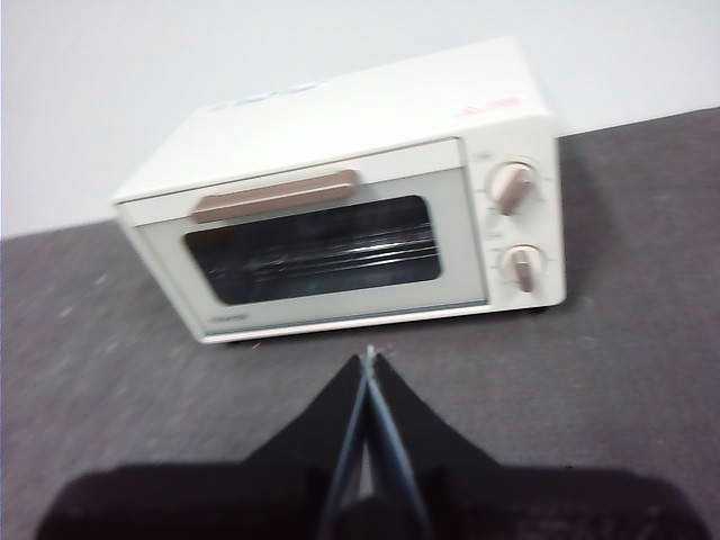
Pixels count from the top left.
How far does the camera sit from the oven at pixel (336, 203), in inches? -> About 16.2 in from the camera.
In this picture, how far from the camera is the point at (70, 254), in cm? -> Its depth is about 83.9 cm.
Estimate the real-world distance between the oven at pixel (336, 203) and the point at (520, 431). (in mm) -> roughly 229 mm
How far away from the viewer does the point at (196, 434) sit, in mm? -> Depth: 466 mm.
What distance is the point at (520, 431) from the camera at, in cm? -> Close to 39.0 cm.
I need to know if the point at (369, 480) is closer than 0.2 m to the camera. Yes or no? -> No.
